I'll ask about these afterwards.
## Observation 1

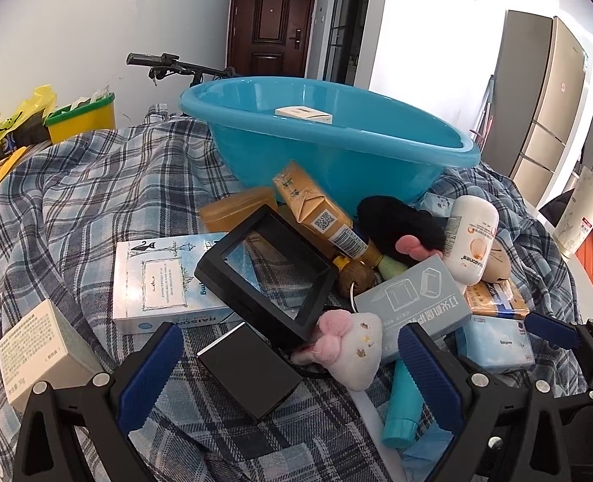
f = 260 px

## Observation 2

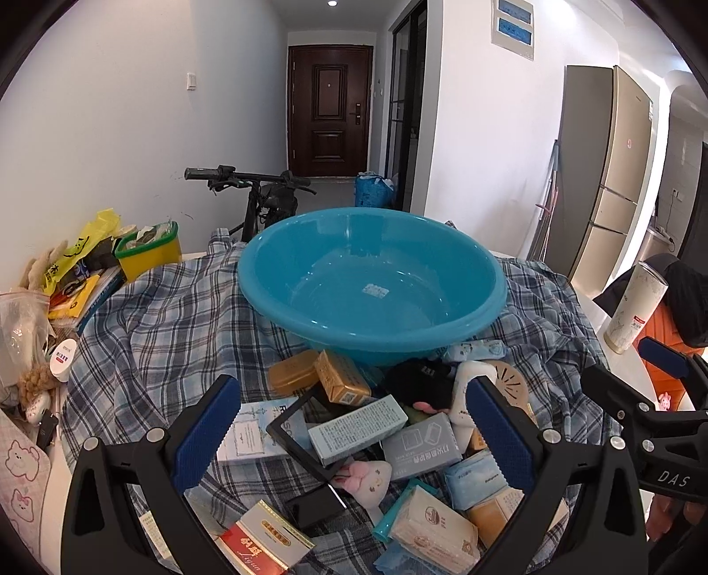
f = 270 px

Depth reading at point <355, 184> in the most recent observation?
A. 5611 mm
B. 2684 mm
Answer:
B. 2684 mm
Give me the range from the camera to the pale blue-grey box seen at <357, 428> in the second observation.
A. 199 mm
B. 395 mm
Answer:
A. 199 mm
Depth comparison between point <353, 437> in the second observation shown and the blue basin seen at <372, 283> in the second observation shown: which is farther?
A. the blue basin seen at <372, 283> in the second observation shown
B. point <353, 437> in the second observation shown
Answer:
A. the blue basin seen at <372, 283> in the second observation shown
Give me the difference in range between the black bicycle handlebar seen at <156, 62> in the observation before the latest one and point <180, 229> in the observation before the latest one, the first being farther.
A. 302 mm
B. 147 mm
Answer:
A. 302 mm
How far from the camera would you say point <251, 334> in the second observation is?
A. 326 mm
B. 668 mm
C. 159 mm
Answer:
A. 326 mm
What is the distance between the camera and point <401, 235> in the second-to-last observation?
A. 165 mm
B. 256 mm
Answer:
A. 165 mm
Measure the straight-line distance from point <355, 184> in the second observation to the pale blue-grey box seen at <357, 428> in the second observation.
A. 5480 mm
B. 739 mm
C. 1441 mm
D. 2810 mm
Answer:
D. 2810 mm
